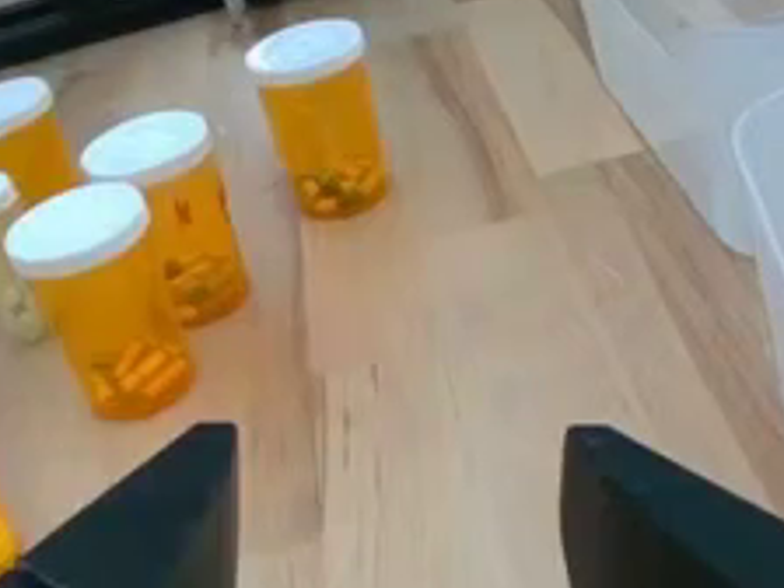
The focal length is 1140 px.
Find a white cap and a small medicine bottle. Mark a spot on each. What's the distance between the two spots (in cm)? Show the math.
White cap: pixel (85, 225), depth: about 35.0 cm
Small medicine bottle: pixel (155, 148), depth: about 38.5 cm
Difference in the image plane: about 3.2 cm
Depth difference = 38.5 - 35.0 = 3.5 cm
Distance = sqrt(difference in the image plane^2 + depth difference^2) = sqrt(3.2^2 + 3.5^2) = 4.7 cm
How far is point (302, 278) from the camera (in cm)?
41.7
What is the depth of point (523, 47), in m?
0.536
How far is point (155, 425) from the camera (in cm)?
36.7
